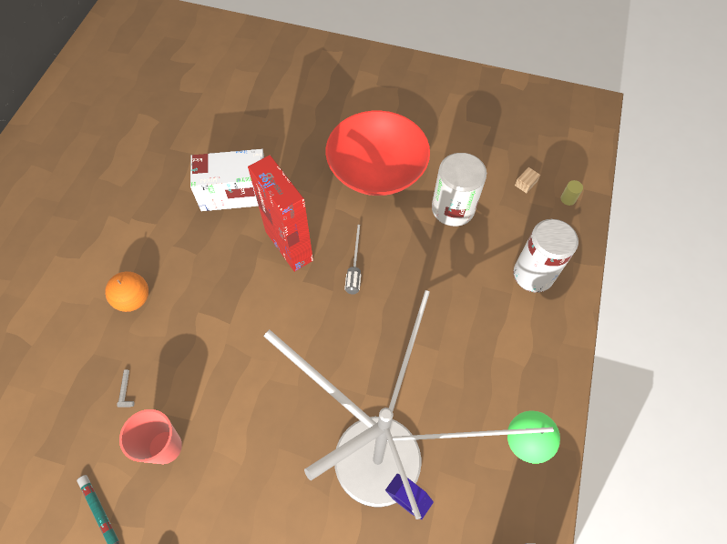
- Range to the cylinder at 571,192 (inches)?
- The camera is 38.3 inches from the cylinder at 571,192.
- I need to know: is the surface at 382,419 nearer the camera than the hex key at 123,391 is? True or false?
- True
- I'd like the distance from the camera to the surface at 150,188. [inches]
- Its depth is about 39.9 inches.
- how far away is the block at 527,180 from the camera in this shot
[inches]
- Its depth is about 39.4 inches.
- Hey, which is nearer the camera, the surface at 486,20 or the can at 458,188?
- That would be the can at 458,188.
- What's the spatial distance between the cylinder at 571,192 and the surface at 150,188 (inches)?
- Approximately 28.3 inches.
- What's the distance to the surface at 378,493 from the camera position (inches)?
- That's 30.6 inches.
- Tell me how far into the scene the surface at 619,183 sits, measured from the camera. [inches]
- Maybe 74.4 inches.
